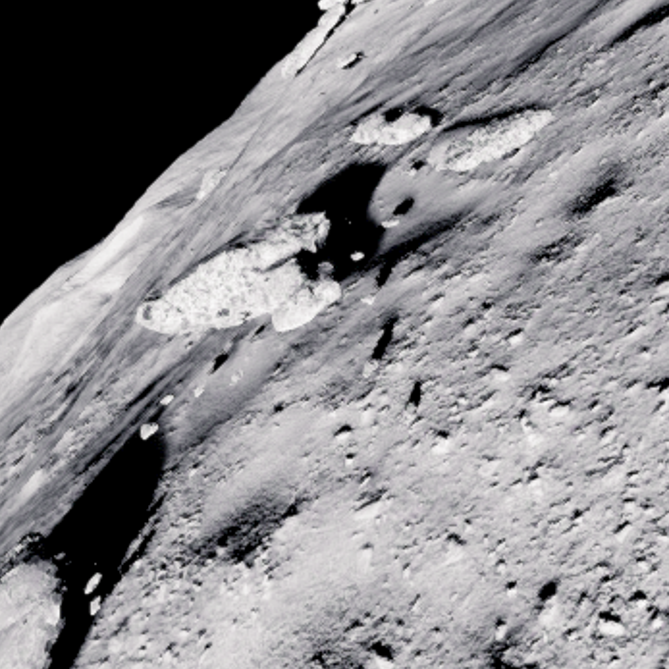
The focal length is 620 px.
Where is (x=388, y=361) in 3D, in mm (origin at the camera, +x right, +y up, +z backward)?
(291, -117, -3201)

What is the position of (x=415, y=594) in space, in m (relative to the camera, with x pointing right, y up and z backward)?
(0.28, -0.82, -2.14)

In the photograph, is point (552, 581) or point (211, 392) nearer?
point (552, 581)

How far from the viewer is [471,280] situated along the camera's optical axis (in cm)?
317

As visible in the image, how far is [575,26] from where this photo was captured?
4.79 m

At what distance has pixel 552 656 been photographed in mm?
1699

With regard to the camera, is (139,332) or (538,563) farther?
(139,332)

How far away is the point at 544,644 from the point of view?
68.2 inches

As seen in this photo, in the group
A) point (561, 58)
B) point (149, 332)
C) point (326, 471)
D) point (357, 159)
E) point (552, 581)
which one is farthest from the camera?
point (149, 332)

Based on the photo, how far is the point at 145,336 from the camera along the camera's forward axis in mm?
8272

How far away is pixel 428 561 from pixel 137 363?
20.4ft

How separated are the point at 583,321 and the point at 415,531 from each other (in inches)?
39.8

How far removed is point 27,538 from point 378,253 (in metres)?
2.58

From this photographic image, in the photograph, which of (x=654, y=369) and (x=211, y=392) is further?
(x=211, y=392)

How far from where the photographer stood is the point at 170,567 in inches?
131

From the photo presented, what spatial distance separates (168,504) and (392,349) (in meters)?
1.56

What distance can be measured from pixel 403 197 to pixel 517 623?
3414 mm

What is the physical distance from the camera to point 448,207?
400 centimetres

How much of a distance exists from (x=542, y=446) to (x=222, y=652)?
1.45 meters

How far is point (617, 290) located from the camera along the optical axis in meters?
2.35

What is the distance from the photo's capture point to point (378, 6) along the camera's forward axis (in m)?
14.3

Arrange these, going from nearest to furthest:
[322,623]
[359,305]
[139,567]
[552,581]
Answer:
1. [552,581]
2. [322,623]
3. [139,567]
4. [359,305]

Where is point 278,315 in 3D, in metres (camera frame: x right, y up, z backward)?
(-0.30, 0.14, -3.68)
